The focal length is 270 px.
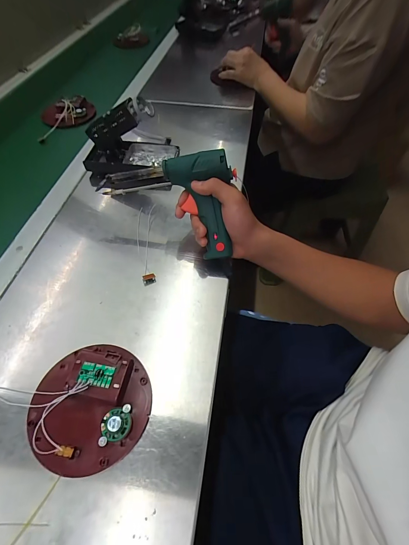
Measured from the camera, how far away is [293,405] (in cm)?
38.7

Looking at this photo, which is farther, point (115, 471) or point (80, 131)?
point (80, 131)

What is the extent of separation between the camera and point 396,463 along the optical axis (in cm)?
22.8

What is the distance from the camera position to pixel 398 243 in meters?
1.662

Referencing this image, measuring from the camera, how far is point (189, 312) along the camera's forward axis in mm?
349

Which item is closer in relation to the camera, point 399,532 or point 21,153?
point 399,532

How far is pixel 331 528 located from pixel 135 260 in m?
0.389

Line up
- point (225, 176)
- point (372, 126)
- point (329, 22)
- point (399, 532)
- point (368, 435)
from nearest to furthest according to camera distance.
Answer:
1. point (399, 532)
2. point (368, 435)
3. point (225, 176)
4. point (329, 22)
5. point (372, 126)

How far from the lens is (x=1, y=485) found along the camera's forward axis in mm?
247

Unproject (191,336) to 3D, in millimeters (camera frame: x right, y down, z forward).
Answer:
(-16, 79, 328)

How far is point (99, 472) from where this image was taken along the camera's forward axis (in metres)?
0.248

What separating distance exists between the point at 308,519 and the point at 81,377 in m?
0.292

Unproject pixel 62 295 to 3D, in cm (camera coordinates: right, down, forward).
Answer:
(-19.1, 3.2, 35.9)

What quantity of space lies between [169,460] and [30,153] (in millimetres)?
782

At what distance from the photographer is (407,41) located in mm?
468

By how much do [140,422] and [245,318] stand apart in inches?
11.52

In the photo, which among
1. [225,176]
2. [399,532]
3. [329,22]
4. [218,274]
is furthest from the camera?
[329,22]

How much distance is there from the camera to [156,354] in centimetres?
31.2

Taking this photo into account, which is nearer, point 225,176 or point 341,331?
point 225,176

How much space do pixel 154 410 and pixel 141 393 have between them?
22 millimetres

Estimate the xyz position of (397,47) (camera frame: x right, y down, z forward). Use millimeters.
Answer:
(341, -396, 471)

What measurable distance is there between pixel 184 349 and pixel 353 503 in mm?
235

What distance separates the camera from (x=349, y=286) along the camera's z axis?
39.2cm
